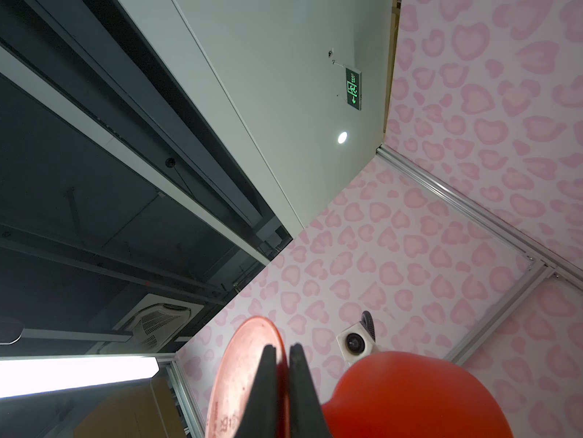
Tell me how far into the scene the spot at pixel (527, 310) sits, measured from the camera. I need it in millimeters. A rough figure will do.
660 millimeters
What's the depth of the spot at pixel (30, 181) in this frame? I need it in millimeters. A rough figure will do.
1836 millimeters
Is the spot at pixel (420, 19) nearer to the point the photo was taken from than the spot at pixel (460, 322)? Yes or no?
yes
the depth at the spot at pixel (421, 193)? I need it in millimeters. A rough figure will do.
846 millimeters
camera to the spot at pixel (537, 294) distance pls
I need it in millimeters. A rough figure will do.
667 millimeters
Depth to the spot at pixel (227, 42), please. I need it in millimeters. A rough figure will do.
1427 millimeters
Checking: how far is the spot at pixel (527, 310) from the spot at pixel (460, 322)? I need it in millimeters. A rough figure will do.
157 millimeters
